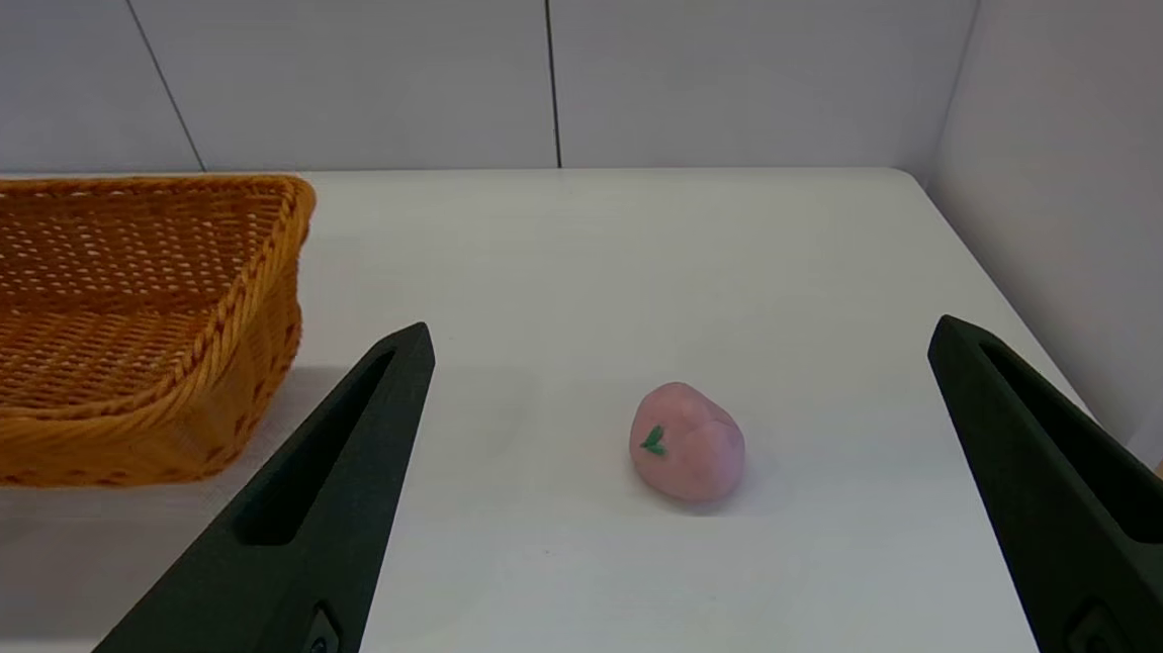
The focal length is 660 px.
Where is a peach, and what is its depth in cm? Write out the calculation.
Location: (688, 443)
Opposite edges: (636, 411), (738, 486)
Apparent span = sqrt((738 - 636)**2 + (486 - 411)**2) = 127 px
Real span ~ 6.6 cm
Distance = focal length * real span / apparent span = 660 * 6.6 / 127 = 34.3 cm
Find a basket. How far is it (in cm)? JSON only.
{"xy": [124, 335], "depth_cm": 44.1}
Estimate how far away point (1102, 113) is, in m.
0.42
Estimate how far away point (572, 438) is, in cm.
39.7
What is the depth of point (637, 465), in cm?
35.7
